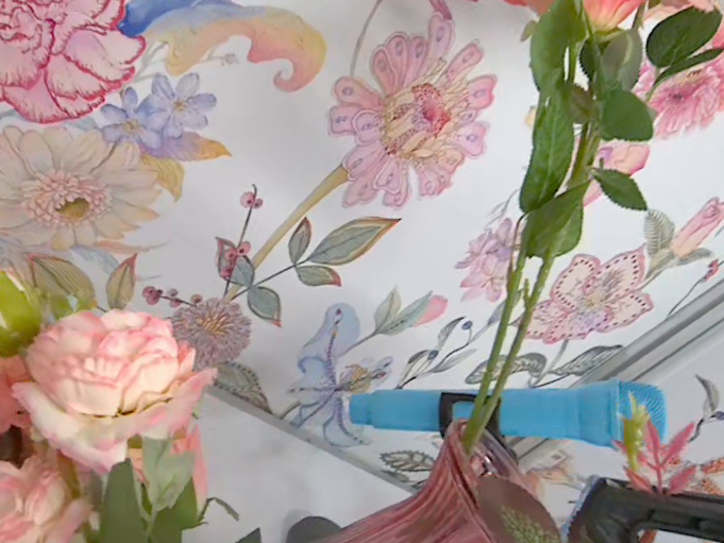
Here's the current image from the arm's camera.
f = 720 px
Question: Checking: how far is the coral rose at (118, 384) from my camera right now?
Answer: Roughly 27.3 centimeters

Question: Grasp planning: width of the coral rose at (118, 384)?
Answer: Roughly 6.4 centimeters

